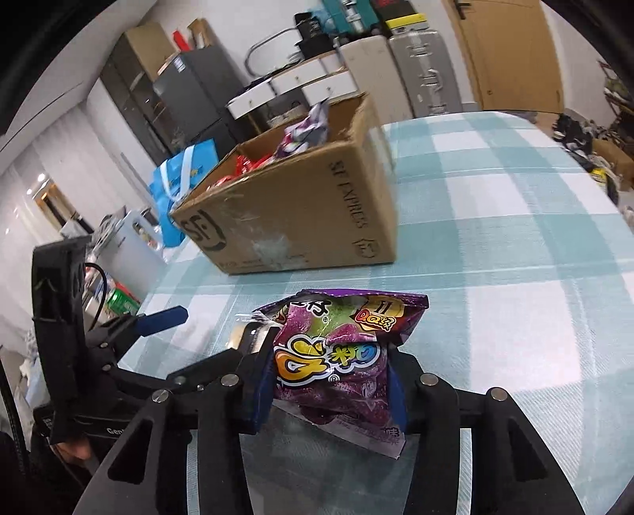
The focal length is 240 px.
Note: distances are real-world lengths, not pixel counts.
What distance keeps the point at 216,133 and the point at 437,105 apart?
1.863m

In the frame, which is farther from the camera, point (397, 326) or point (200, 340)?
point (200, 340)

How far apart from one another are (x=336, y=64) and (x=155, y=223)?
1844 millimetres

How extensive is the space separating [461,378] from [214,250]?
0.256 meters

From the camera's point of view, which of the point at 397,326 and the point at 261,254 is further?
the point at 261,254

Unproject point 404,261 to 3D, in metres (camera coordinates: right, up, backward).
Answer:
(0.064, 0.010, -0.196)

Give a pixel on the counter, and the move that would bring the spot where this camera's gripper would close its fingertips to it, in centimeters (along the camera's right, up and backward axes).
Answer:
(515, 317), offset (12.3, 0.8, 0.4)

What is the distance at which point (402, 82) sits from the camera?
120.8cm

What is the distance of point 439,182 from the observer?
0.247m

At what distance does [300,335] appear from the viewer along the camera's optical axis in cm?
10.9

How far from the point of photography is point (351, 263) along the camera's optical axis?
0.208 metres

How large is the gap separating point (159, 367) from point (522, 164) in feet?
1.727

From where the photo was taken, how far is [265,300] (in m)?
0.234

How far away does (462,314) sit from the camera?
0.146m

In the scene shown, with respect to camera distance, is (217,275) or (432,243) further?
(217,275)

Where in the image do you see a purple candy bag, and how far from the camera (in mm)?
(337, 357), 100 mm

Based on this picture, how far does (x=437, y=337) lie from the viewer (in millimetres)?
144

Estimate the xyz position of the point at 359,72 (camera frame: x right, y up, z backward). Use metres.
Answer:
(0.214, 1.373, -1.221)

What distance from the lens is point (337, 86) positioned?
4.459 ft
